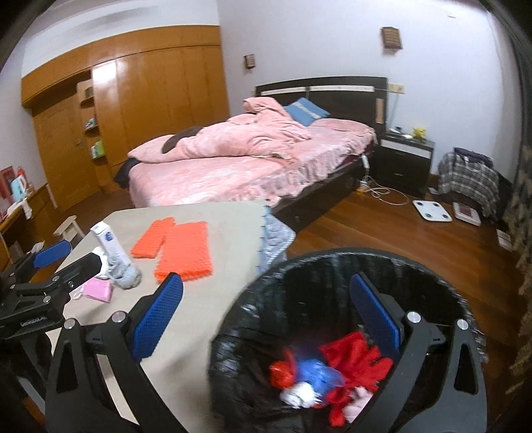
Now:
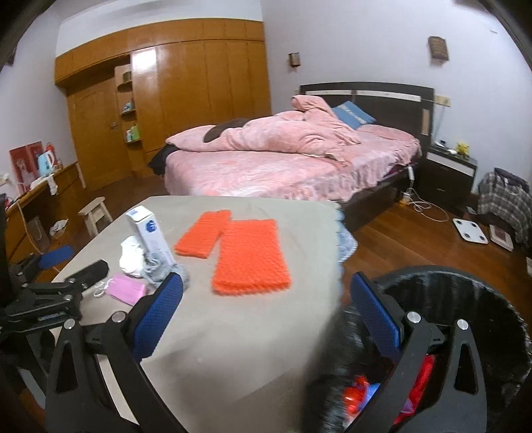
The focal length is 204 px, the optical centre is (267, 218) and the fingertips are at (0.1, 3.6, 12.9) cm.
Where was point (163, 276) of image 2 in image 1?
[121, 274]
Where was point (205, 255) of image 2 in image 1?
[153, 256]
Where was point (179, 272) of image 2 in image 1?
[132, 270]
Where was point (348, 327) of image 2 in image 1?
[246, 299]
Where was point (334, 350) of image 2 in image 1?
[230, 317]
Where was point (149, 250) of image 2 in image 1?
[109, 255]
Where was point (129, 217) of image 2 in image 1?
[93, 231]
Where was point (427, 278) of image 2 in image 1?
[335, 260]
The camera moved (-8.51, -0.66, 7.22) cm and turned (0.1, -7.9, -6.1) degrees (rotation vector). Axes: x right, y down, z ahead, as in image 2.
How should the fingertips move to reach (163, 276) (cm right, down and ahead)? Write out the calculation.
In image 1: (121, 274)
Lens distortion: too large to triangulate
Estimated depth ≈ 24.6 cm
Right of the camera ≈ -14.2 cm
Down from the camera ≈ 8.0 cm
Offset = (right, down, depth) − fingertips = (-14.2, 8.0, 24.6) − (0.1, 3.6, 12.9) = (-14.3, 4.4, 11.7) cm
Between the fingers? no
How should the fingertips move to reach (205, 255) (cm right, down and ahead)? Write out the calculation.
In image 1: (153, 256)
Lens distortion: too large to triangulate
Estimated depth ≈ 32.0 cm
Right of the camera ≈ -10.1 cm
Down from the camera ≈ 6.1 cm
Offset = (right, down, depth) − fingertips = (-10.1, 6.1, 32.0) − (0.1, 3.6, 12.9) = (-10.2, 2.5, 19.1) cm
Between the fingers? no
